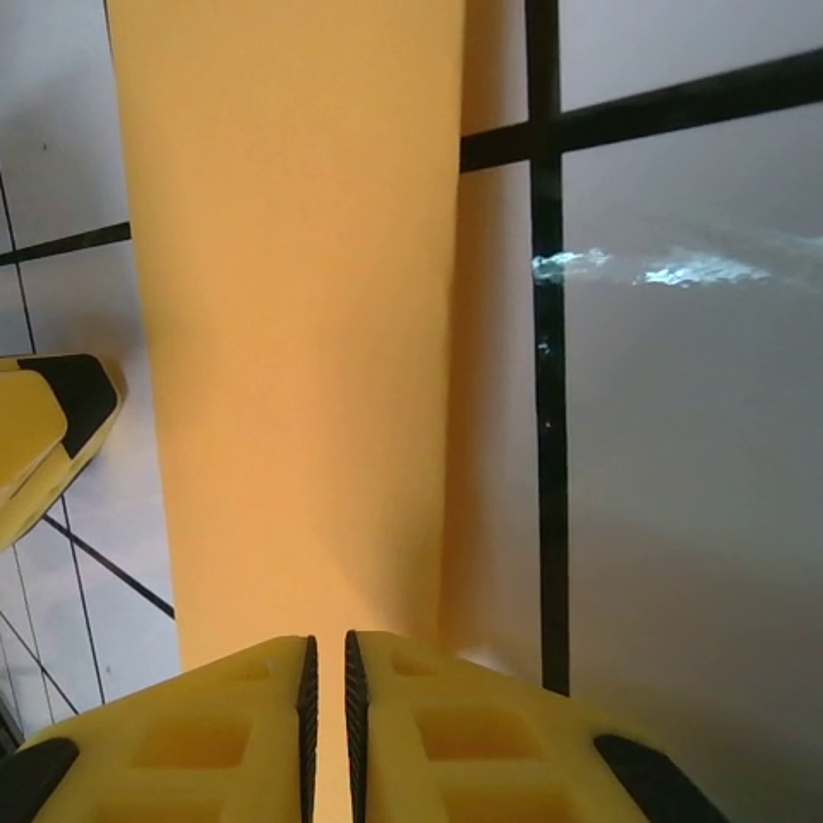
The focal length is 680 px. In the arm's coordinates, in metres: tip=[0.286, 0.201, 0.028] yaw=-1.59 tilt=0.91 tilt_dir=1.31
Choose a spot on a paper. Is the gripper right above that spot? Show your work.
Paper: pixel (287, 309)
Where the gripper would land: (411, 628)
Offset right in the image ≈ -0.028 m
Offset up in the image ≈ 0.045 m
Image right, in the arm's axes = (cos(yaw), sin(yaw)) = (cos(-1.59), sin(-1.59)) = (-0.019, -1.000)
Image up, in the arm's axes = (-sin(yaw), cos(yaw)) = (1.000, -0.019)
Move = offset right × image right + offset up × image up = -0.028 × (-0.019, -1.000) + 0.045 × (1.000, -0.019) = (0.046, 0.027) m
Goal = tip + move = (0.286, 0.201) + (0.046, 0.027) = (0.332, 0.228) m
Distance to move = √(0.046² + 0.027²) = 0.053 m
Lined up (within 0.02 m)? 0.053 ≥ 0.02, so no
